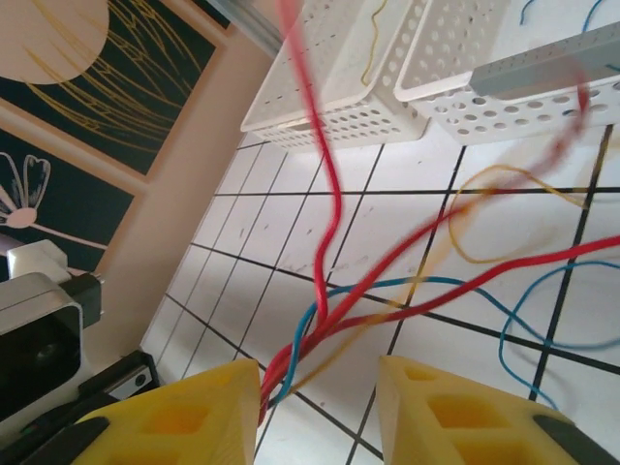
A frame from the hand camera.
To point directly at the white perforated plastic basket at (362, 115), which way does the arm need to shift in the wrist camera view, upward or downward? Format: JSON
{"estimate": "up"}
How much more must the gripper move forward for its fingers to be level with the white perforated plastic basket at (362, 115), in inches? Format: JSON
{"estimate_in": 11.6}
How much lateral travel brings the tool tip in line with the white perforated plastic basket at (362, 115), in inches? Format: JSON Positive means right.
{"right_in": 1.8}
